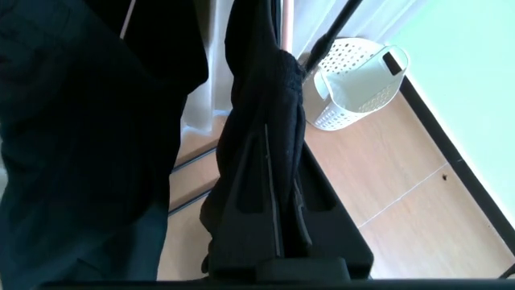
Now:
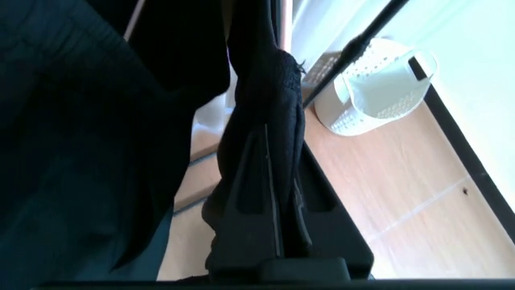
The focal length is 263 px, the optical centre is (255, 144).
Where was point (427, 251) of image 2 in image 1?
[412, 236]
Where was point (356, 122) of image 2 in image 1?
[338, 116]
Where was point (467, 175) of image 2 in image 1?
[445, 162]
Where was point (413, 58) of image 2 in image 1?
[387, 54]
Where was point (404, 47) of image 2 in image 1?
[378, 45]
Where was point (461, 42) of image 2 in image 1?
[430, 37]
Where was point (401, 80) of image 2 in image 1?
[377, 76]
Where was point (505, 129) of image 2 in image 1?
[475, 116]
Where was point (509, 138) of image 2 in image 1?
[479, 124]
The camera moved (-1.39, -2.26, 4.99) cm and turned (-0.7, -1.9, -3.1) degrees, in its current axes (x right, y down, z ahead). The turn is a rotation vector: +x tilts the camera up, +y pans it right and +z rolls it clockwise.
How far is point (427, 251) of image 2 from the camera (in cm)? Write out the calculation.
Match in image 1: (412, 236)
Lens distortion: small
Without the rotation = (412, 236) rotated by (0.7, 1.9, 3.1) degrees = (418, 243)
Shift in x = 418 - 427 = -9 px, too small to triangulate
Estimated depth: about 125.4 cm
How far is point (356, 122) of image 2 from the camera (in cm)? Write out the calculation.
Match in image 1: (338, 116)
Lens distortion: small
Without the rotation = (338, 116) rotated by (0.7, 1.9, 3.1) degrees = (349, 117)
Shift in x = 349 - 356 = -7 px, too small to triangulate
Estimated depth: about 108.6 cm
